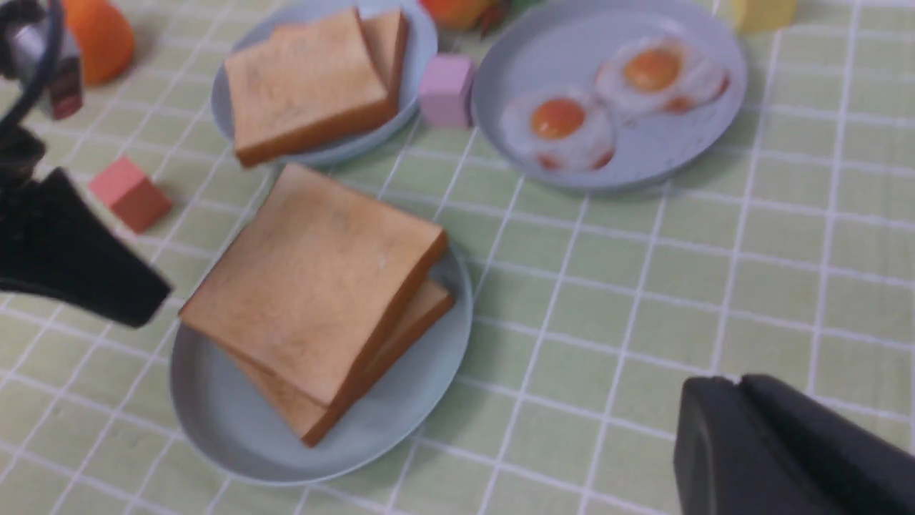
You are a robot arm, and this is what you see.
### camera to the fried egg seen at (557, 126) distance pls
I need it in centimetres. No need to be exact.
Roughly 45 cm

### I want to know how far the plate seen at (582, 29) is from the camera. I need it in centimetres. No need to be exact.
Roughly 51 cm

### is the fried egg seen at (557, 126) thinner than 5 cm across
No

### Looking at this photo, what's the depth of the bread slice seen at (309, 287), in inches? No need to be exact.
Roughly 15 in

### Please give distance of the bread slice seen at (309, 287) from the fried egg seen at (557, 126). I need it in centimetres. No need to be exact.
Roughly 20 cm

